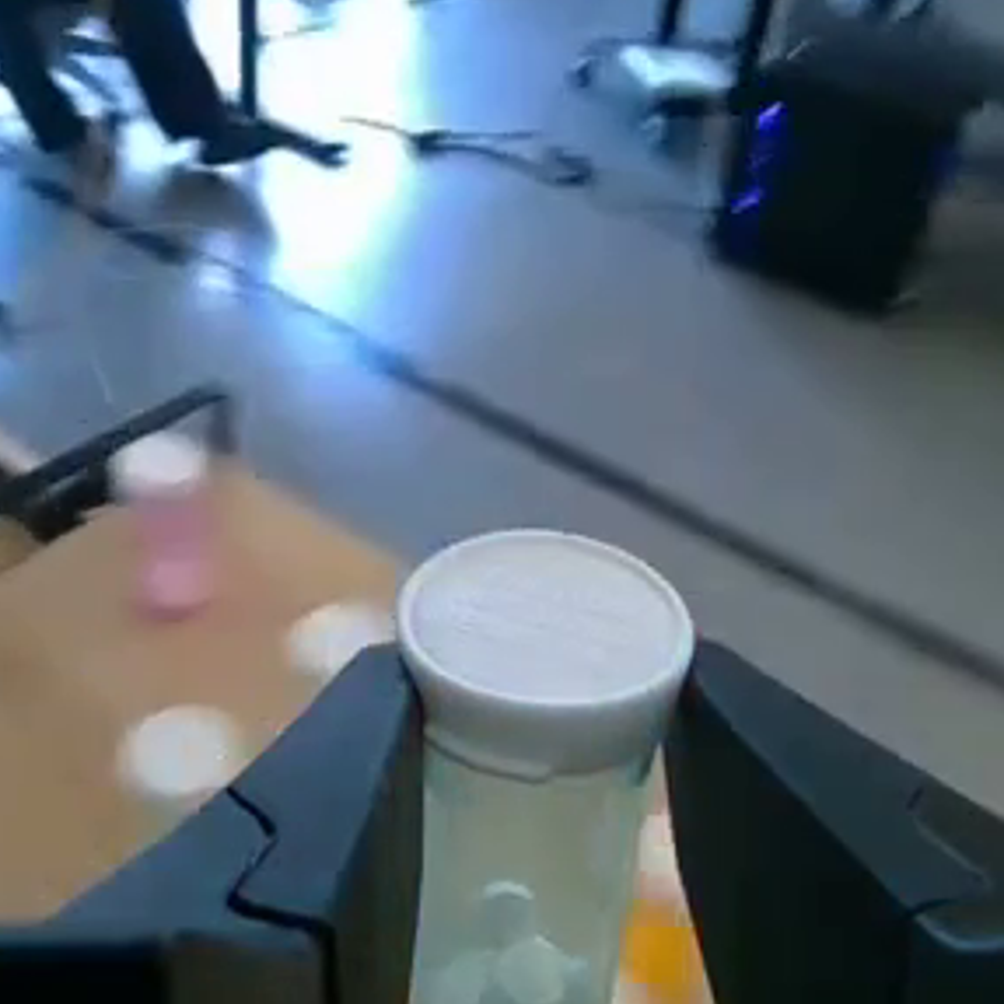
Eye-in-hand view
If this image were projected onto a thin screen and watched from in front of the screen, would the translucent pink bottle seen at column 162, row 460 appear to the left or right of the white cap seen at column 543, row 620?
Left
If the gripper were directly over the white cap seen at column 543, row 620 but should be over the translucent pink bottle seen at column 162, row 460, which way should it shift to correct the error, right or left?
Left
